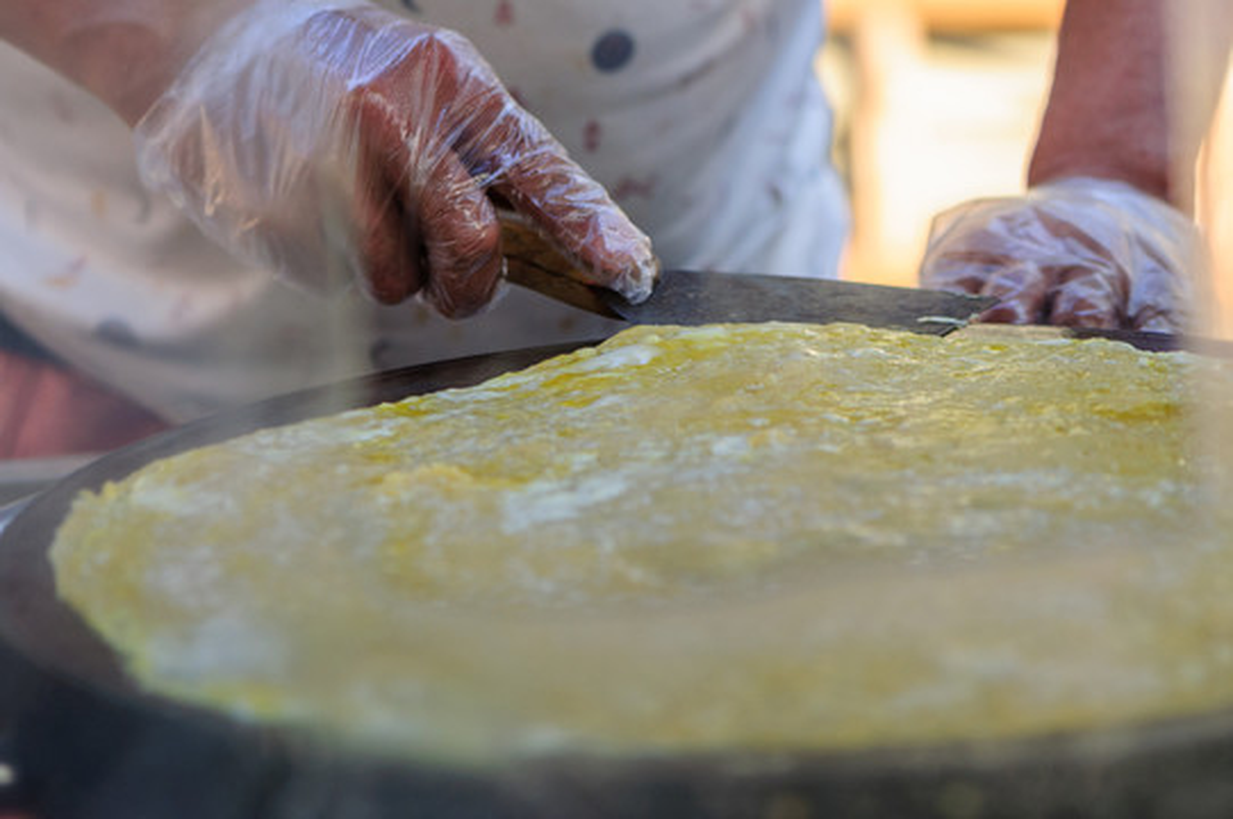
Depth estimate for the transparent plastic glove near column 1072, row 255, please. Answer in metres. Reply in plain English. Close to 0.712 meters.
